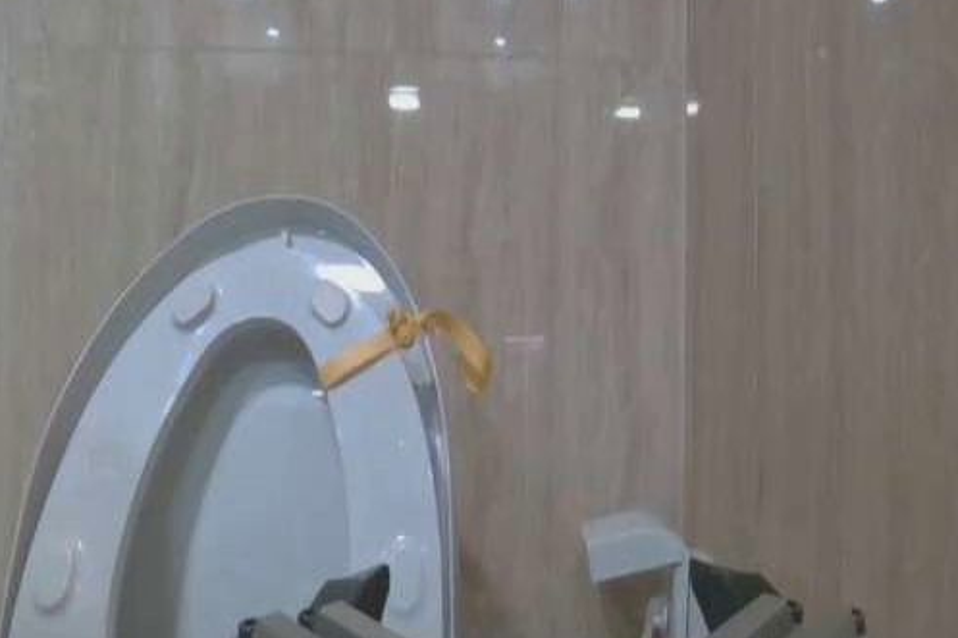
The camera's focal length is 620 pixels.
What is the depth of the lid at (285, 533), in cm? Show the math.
Physical size ≈ 38.6 cm
Edges: (23, 511), (453, 548)
Size in pixels = √((453 - 23)² + (548 - 511)²) = 432 px
Depth = focal length × physical size / size in pixels = 620 × 38.6 / 432 = 55.4 cm
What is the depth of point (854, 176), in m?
0.42
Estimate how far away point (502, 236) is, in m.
0.86
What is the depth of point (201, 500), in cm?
59.4
